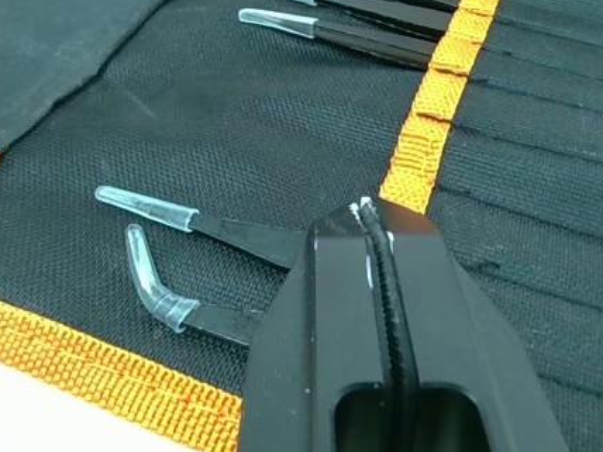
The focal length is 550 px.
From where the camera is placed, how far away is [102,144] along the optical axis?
5.13 inches

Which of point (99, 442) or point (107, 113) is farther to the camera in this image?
point (107, 113)

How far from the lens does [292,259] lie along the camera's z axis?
0.359ft

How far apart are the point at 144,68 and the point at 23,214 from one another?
0.168 feet

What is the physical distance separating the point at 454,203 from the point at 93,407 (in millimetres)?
80

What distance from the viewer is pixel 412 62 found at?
0.461ft

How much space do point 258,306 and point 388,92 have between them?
6.4 cm

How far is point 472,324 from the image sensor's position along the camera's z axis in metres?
0.067

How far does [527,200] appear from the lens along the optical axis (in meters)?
0.116

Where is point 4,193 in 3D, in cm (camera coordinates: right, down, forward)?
(-6.5, -0.7, 12.3)

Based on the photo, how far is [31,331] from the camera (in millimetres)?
105

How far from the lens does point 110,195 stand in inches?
4.75

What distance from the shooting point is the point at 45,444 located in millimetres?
98

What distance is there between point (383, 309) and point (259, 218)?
2.11 inches

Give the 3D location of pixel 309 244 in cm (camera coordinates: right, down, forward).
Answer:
(0.1, 0.3, 8.4)

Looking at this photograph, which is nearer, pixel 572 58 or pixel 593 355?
pixel 593 355

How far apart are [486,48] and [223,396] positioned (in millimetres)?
106

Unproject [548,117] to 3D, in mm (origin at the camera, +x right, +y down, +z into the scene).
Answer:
(58, -25, 126)

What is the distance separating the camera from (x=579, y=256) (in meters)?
0.109
